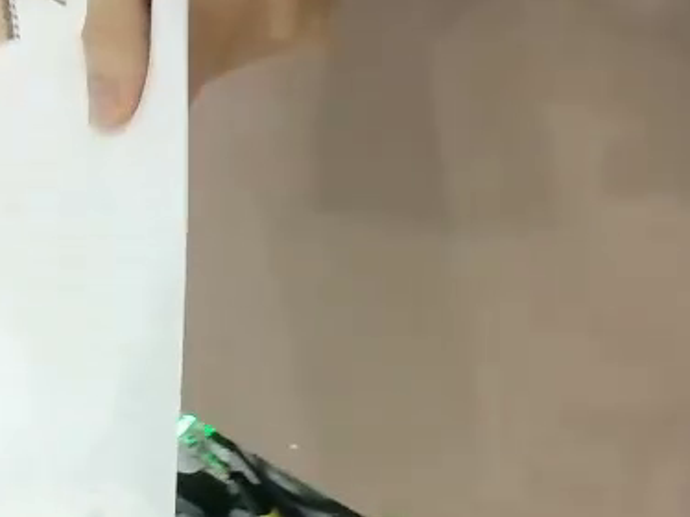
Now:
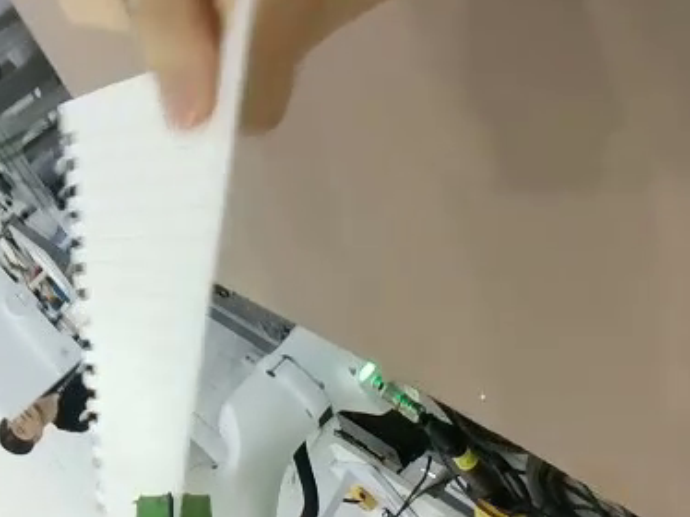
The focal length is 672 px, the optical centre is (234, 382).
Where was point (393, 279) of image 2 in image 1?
[222, 332]
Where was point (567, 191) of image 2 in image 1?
[398, 252]
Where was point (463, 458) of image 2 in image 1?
out of view
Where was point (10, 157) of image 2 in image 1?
out of view
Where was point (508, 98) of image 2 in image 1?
[355, 165]
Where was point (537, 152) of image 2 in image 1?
[375, 215]
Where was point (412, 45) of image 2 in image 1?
[275, 110]
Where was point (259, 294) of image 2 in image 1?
hidden
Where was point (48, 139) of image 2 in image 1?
out of view
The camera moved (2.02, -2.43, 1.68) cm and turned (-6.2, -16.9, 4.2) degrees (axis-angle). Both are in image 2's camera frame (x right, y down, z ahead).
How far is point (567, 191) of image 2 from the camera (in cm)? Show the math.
In image 1: (398, 252)
Lens distortion: too large to triangulate
Estimated depth ≈ 27.8 cm
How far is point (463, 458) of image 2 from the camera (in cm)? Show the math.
In image 1: out of view, so can't triangulate
Estimated depth ≈ 82.2 cm
